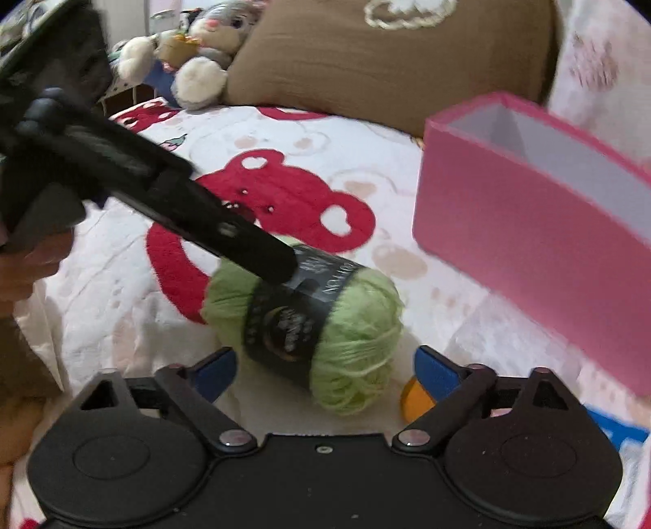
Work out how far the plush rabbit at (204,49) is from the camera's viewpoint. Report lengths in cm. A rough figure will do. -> About 52 cm.
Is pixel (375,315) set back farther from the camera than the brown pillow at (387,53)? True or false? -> False.
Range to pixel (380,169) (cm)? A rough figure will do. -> About 34 cm.
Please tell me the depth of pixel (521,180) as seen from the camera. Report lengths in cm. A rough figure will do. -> About 14 cm.
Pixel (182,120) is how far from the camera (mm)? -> About 530 mm.
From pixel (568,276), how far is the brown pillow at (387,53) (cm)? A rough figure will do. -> About 37 cm.
